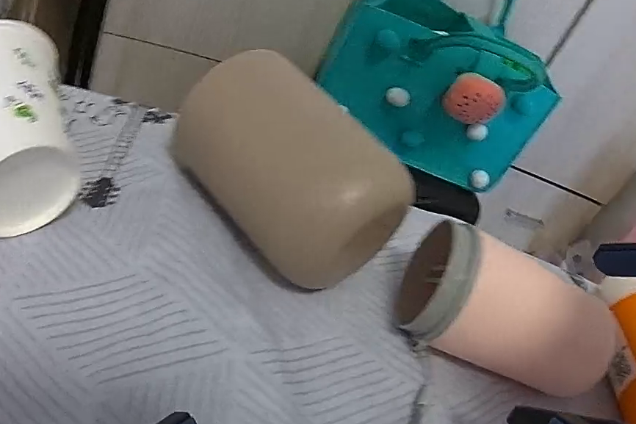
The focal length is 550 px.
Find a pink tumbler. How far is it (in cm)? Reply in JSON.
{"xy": [474, 298], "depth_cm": 24.1}
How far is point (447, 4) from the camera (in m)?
0.74
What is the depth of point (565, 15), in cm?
79.0
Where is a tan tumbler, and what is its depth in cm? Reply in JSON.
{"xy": [307, 182], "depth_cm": 22.2}
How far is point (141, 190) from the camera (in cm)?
25.0
